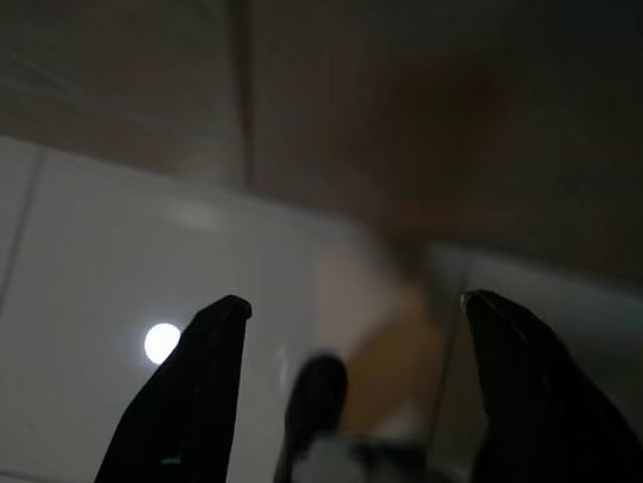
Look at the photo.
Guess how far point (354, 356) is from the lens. 64.1 cm
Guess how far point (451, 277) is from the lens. 65.8 cm
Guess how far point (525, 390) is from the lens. 8.3 cm
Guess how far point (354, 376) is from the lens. 64.0 cm
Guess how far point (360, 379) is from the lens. 64.0 cm
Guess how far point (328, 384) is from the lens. 58.7 cm
